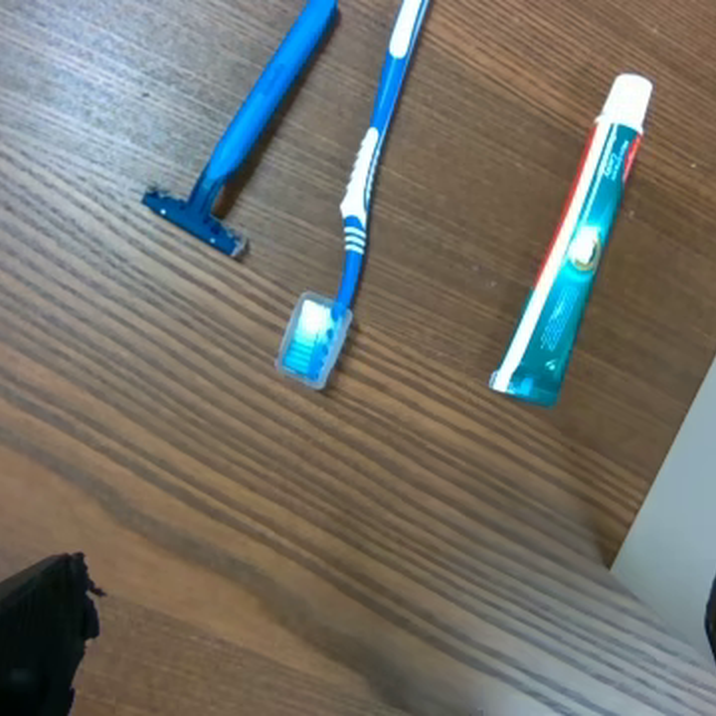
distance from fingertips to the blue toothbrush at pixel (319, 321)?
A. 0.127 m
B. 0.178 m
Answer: B
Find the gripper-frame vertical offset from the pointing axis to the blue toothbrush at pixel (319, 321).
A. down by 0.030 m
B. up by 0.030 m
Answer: A
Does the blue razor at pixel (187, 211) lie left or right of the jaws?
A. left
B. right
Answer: A
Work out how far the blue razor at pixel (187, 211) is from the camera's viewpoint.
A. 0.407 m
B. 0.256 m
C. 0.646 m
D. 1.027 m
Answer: B
